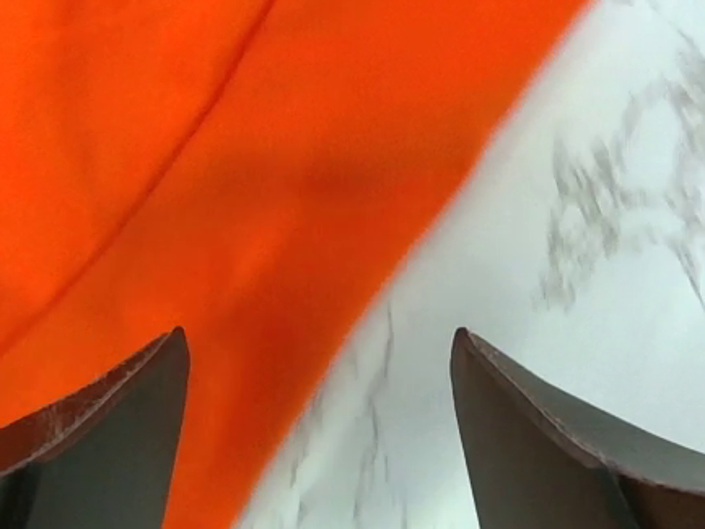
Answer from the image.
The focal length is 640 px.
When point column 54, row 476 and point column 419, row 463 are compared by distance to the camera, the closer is point column 54, row 476.
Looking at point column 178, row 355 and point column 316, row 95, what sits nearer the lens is point column 178, row 355.
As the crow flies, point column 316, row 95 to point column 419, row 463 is 11.2 centimeters.
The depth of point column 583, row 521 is 7.5 centimeters.
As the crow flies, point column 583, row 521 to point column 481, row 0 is 15.0 centimeters.
